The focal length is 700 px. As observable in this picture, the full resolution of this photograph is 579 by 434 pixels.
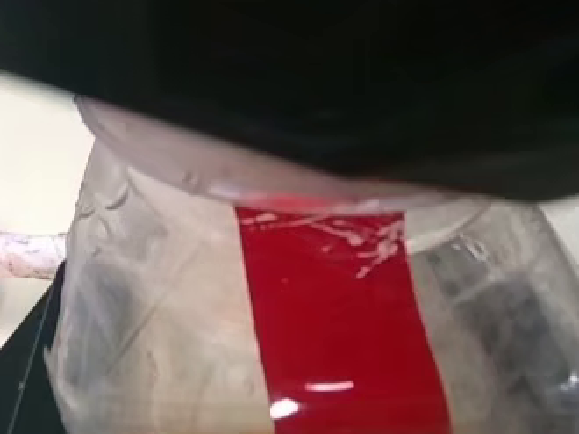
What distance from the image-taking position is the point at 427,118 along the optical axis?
0.068 m

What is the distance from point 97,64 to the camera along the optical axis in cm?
6.4

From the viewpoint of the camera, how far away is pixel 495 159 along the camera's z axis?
7.2 centimetres

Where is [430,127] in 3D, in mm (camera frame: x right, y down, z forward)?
(14, -9, 69)

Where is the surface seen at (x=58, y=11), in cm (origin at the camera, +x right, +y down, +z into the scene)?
(-1.7, -1.5, 4.9)

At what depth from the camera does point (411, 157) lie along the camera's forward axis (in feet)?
0.229

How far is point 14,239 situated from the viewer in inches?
8.86

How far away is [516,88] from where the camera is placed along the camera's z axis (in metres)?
0.070

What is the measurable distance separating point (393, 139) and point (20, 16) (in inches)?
1.45

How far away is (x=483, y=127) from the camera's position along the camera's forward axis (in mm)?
70

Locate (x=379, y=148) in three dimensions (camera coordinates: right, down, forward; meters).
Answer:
(0.009, -0.007, 0.069)

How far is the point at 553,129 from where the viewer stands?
0.074 meters

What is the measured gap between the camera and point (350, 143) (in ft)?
0.225
